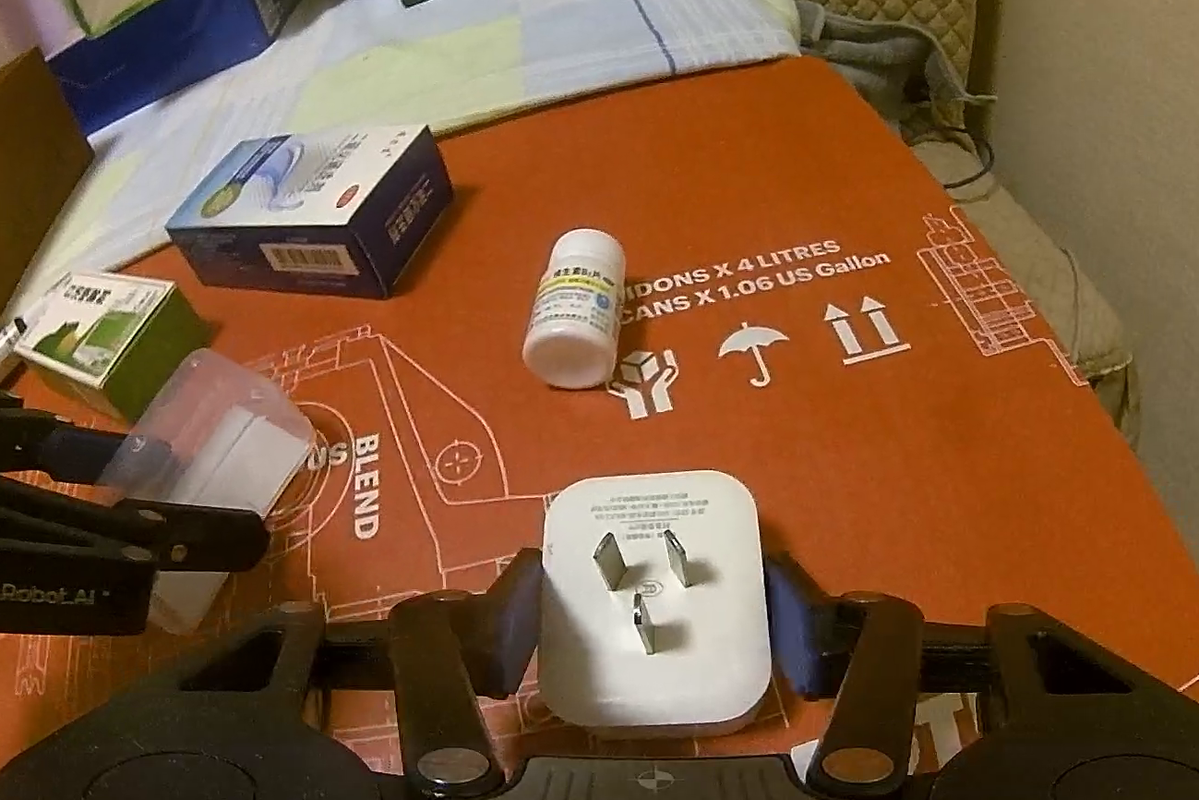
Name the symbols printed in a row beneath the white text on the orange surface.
Hands holding a box, an umbrella and two up arrows
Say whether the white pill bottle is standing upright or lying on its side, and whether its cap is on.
The white bottle is standing upright with its cap on.
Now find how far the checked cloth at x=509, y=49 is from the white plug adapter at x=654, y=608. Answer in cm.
~35.2 centimeters
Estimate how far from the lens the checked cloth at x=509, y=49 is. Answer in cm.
~36.5 centimeters
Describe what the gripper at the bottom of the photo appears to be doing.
The gripper is holding a white plug adapter between its two jaws, seemingly to pick it up or move it.
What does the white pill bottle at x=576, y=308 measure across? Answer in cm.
~2.7 centimeters
